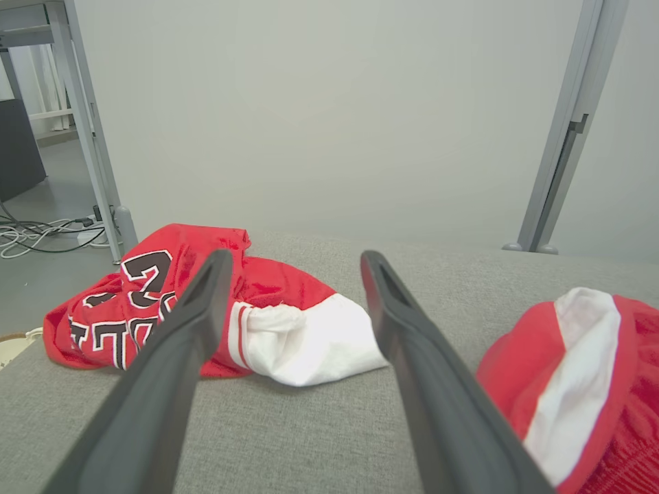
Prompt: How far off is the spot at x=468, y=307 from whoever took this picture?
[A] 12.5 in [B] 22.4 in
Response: A

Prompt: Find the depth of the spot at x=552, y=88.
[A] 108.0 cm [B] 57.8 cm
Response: B

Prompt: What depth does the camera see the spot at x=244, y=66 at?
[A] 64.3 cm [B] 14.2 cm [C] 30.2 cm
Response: A

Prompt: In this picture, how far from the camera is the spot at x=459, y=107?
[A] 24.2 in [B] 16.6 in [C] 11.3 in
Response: A

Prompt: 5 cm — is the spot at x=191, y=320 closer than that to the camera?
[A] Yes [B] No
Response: B

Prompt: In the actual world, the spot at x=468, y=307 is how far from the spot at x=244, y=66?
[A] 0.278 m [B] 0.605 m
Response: B

